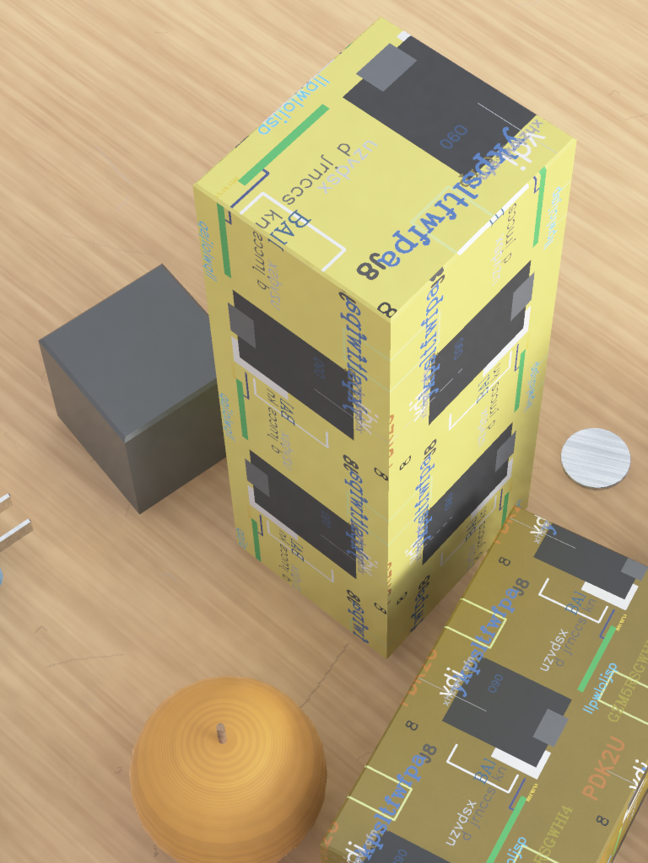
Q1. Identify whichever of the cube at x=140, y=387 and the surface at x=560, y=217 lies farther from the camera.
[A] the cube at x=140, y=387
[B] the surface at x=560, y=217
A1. [A]

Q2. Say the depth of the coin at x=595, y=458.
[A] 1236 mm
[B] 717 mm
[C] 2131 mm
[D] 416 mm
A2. [B]

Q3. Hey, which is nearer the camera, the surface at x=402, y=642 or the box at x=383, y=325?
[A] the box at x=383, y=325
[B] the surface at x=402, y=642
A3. [A]

